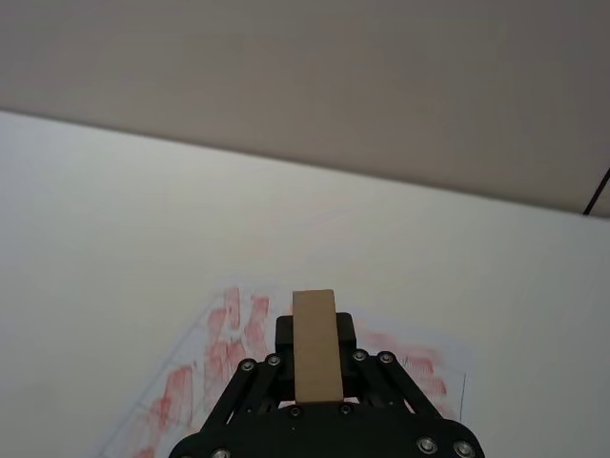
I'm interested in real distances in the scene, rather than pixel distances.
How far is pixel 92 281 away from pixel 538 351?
1.252ft

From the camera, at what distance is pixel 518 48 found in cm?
32.5

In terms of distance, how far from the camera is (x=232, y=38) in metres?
0.417

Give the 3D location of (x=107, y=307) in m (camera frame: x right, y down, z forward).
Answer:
(-0.172, 0.068, 0.320)

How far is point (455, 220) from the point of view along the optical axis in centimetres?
38.8

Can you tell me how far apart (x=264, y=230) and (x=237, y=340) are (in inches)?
4.90

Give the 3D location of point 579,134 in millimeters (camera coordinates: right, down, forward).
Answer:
(252, -88, 343)

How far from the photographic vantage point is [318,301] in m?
0.156

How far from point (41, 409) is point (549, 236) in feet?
1.499

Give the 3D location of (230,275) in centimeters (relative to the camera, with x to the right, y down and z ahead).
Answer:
(-7.1, 4.3, 34.5)

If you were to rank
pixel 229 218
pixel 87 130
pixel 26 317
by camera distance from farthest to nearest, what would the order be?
1. pixel 87 130
2. pixel 229 218
3. pixel 26 317

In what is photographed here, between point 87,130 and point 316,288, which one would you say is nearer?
point 316,288

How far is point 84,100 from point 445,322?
1.882ft

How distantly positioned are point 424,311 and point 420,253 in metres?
0.065

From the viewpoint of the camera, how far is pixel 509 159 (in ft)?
1.240

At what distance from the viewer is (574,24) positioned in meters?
0.303

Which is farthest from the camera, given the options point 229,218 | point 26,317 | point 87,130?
point 87,130

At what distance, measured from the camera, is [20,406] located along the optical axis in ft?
0.877

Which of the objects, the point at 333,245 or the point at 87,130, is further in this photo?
the point at 87,130

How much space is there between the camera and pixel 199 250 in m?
0.366

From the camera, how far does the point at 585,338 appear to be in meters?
0.293

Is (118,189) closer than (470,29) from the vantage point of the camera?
No

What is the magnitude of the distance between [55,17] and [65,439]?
0.501m
